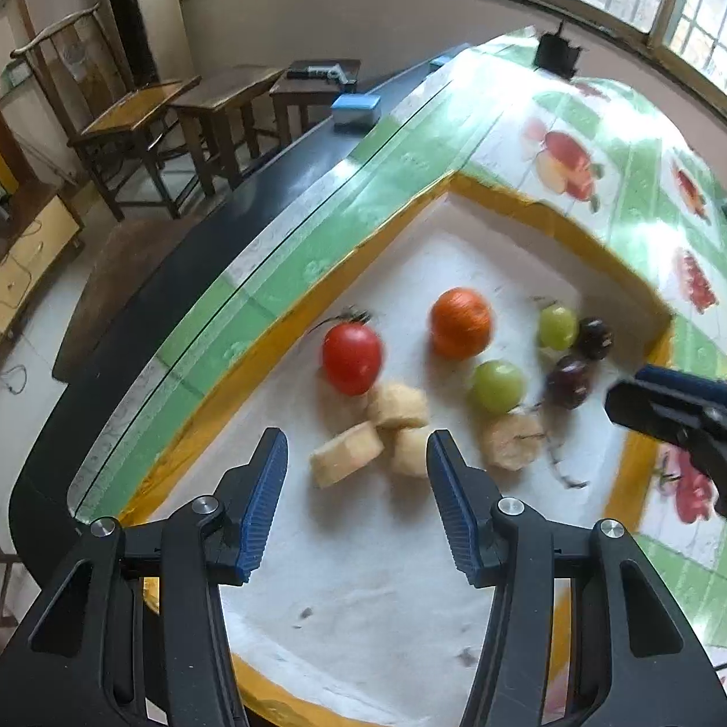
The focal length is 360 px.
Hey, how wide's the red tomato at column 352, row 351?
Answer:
Probably around 29 mm.
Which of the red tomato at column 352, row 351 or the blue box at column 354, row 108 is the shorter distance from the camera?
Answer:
Looks like the red tomato.
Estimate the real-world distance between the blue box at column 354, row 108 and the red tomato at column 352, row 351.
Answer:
My estimate is 246 mm.
